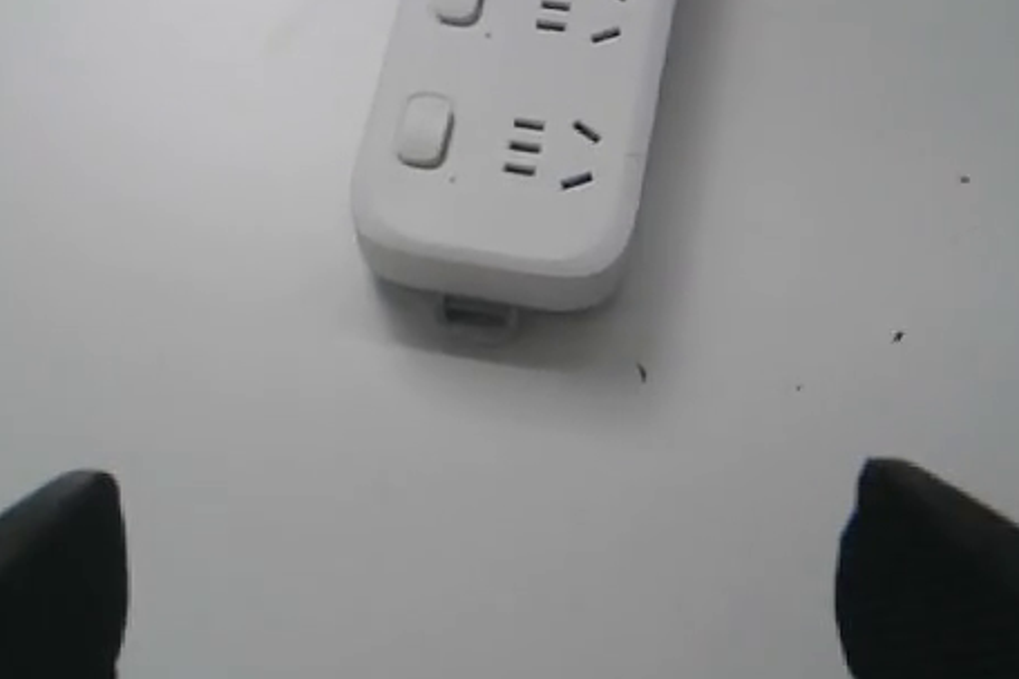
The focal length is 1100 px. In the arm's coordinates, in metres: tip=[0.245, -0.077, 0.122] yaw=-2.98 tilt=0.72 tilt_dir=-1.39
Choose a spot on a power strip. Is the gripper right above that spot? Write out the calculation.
Power strip: pixel (501, 166)
Going straight down, the gripper lands at: (489, 650)
Offset right in the image: about 0.003 m
Offset up in the image: about 0.112 m
Image right, in the arm's axes = (cos(yaw), sin(yaw)) = (cos(-2.98), sin(-2.98)) = (-0.987, -0.161)
Image up, in the arm's axes = (-sin(yaw), cos(yaw)) = (0.161, -0.987)
Move = offset right * image right + offset up * image up = 0.003 * (-0.987, -0.161) + 0.112 * (0.161, -0.987) = (0.015, -0.111) m
New position = tip + move = (0.245, -0.077) + (0.015, -0.111) = (0.260, -0.188) m
Length of the move = sqrt(0.015^2 + (-0.111)^2) = 0.112 m
Lined up (within 0.02 m)? 0.112 >= 0.02, so no
